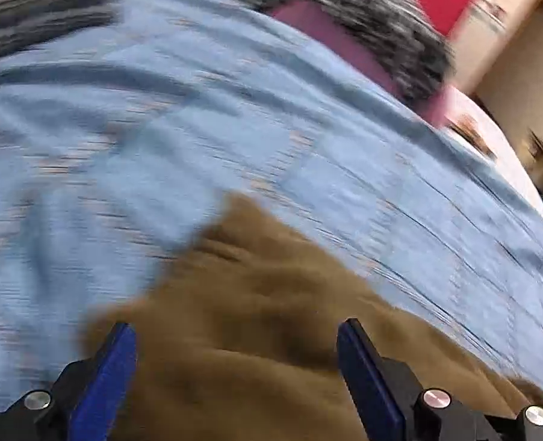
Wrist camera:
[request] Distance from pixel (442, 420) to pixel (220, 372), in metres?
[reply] About 0.126m.
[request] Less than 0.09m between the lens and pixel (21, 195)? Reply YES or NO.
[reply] NO.
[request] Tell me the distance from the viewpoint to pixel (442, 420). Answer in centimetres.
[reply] 6.7cm, roughly.
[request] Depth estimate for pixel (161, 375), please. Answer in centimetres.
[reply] It's about 16.6cm away.
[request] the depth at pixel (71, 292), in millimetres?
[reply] Pixel (71, 292) sits about 202mm away.
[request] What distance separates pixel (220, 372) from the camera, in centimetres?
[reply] Roughly 17.1cm from the viewpoint.
